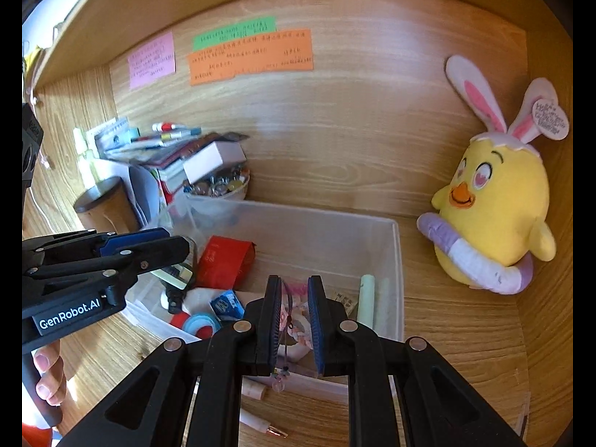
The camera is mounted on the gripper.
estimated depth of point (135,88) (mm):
317
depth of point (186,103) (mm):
323
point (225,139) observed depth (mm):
308
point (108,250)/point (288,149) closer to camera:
point (108,250)
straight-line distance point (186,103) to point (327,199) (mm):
301
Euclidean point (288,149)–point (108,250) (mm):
278
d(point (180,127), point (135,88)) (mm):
169
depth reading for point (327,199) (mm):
360
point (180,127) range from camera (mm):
340
